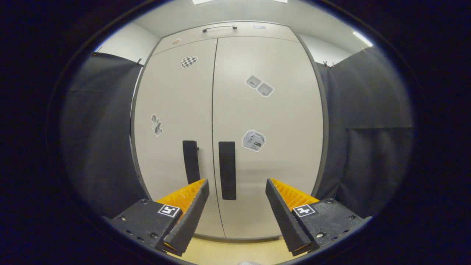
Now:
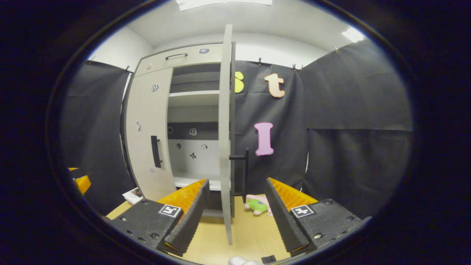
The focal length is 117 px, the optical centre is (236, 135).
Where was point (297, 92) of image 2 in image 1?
[333, 91]
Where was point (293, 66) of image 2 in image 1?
[325, 63]
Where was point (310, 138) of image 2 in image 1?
[350, 138]
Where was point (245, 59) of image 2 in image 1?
hidden
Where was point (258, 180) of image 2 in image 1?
hidden
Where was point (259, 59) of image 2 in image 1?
hidden
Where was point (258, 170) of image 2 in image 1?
hidden
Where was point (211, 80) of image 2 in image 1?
hidden
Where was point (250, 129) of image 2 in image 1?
hidden
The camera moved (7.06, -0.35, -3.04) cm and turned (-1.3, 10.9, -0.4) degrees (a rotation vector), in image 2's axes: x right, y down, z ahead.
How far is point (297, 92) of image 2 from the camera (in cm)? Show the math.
Match in image 1: (333, 91)
Lens distortion: too large to triangulate
Depth by eye: about 41.2 cm
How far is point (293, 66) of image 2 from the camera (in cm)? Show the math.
Match in image 1: (325, 63)
Lens distortion: too large to triangulate
Depth by eye: about 41.3 cm
